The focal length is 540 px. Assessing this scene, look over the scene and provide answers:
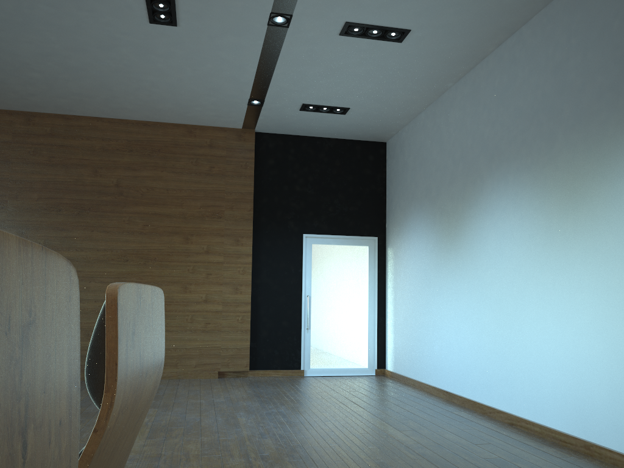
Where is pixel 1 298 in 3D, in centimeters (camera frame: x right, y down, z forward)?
(-15, 2, 26)

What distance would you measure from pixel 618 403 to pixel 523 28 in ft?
11.2

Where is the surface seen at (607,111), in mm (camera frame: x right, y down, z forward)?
(2169, -1083, 3957)

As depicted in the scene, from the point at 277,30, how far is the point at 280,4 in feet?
1.52

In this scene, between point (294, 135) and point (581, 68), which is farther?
point (294, 135)

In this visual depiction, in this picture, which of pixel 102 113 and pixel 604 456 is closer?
pixel 604 456

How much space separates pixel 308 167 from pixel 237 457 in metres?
5.42

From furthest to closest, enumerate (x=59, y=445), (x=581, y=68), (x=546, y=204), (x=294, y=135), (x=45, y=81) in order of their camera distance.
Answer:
(x=294, y=135) > (x=45, y=81) > (x=546, y=204) > (x=581, y=68) > (x=59, y=445)

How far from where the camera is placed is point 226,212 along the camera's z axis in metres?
8.00

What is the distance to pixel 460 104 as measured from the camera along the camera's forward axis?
6.23 metres

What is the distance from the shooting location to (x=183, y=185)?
7902 mm

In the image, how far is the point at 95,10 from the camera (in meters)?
4.90

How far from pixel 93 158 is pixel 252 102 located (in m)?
2.46

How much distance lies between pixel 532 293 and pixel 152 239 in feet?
17.1

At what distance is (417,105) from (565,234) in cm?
334

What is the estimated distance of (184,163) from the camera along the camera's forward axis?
793 cm

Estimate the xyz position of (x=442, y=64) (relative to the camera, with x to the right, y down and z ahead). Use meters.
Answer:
(1.42, -2.12, 5.88)

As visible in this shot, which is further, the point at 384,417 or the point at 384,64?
the point at 384,64

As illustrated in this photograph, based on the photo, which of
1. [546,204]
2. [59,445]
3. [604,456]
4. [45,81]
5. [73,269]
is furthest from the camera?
[45,81]

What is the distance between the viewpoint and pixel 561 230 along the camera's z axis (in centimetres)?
442

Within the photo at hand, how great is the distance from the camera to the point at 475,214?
582 centimetres

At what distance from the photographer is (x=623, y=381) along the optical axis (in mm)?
3732

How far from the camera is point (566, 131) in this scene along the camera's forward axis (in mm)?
4403
